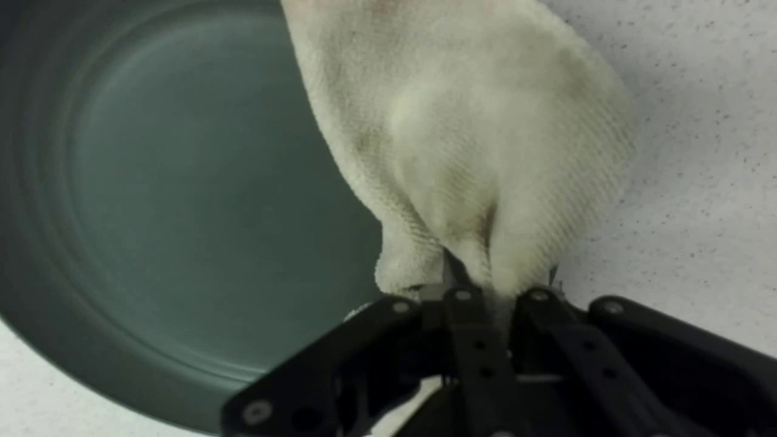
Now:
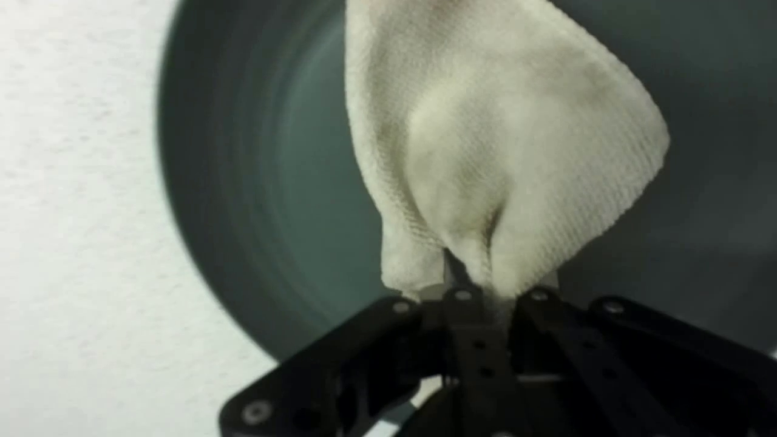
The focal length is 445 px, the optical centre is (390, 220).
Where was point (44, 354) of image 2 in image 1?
out of view
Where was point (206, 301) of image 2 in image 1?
[1, 333]
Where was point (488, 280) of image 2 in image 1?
moved
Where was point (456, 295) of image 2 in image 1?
on the gripper
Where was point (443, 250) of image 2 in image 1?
moved
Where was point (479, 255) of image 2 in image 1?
moved
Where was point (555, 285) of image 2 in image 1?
on the gripper
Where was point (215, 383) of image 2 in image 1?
[29, 411]
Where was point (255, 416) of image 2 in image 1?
on the gripper
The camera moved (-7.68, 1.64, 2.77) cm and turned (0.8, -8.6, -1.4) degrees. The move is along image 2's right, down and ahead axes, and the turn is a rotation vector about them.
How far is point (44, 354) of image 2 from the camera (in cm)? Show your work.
Match in image 1: out of view, so can't triangulate
Depth ~ 30.3 cm
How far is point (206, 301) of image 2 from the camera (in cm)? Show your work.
Match in image 1: (1, 333)
Lens distortion: small
Without the rotation = (1, 333) rotated by (-0.8, 8.6, 1.4) degrees = (103, 319)
Parallax in x = 103 - 206 = -103 px
Pixels from centre = 103 - 390 = -287 px
Depth = (focal length * move right - pixels from centre * move ahead) / parallax = (445 * (-7.68) - (-287) * 2.77) / (-103) = (-3417.6 - (-794.99)) / (-103) = -2622.61 / (-103) = 25.5 cm
